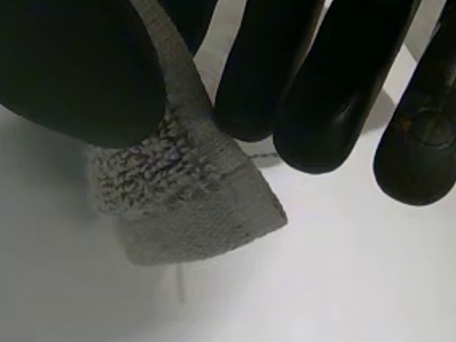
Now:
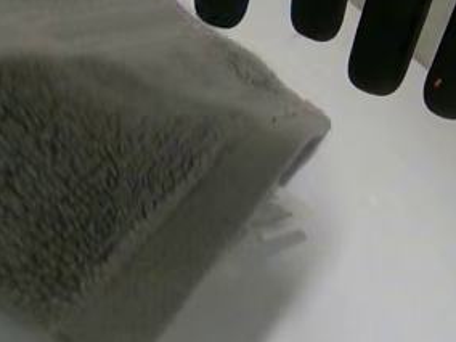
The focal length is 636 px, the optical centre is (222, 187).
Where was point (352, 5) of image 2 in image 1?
hidden
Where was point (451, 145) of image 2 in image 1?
out of view
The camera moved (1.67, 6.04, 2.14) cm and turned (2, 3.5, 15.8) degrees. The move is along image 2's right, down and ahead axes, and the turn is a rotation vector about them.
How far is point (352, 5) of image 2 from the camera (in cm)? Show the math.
Same point in image 1: hidden, so can't triangulate
Depth by eye ≈ 61.9 cm
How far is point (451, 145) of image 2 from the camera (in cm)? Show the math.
Same point in image 1: out of view, so can't triangulate
Depth by eye ≈ 49.5 cm
